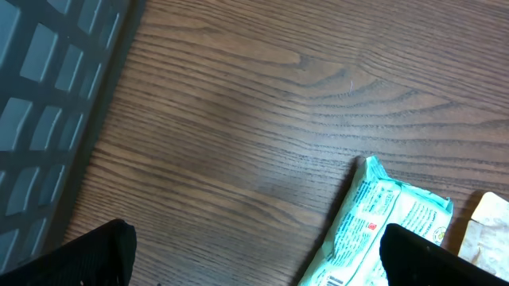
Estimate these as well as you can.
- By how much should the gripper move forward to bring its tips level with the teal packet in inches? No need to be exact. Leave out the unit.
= 3
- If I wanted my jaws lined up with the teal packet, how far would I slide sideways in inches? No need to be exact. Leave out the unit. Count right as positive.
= +4
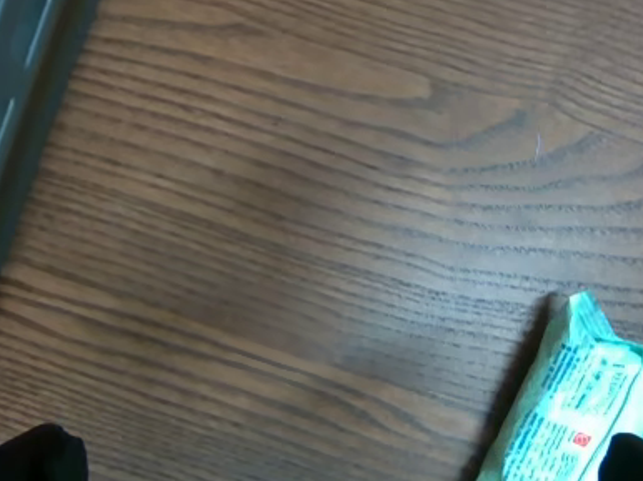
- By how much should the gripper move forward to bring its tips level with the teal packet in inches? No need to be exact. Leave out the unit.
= 3
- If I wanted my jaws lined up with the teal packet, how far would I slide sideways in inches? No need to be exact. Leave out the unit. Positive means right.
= +4
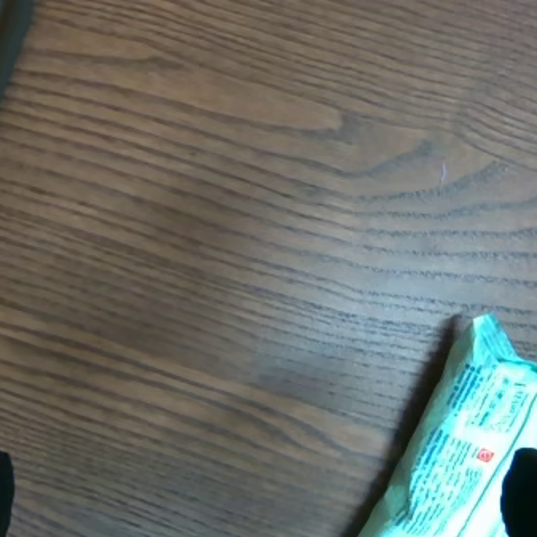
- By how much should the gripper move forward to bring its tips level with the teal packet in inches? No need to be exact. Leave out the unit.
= 3
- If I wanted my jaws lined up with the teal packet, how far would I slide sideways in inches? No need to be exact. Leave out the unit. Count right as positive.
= +4
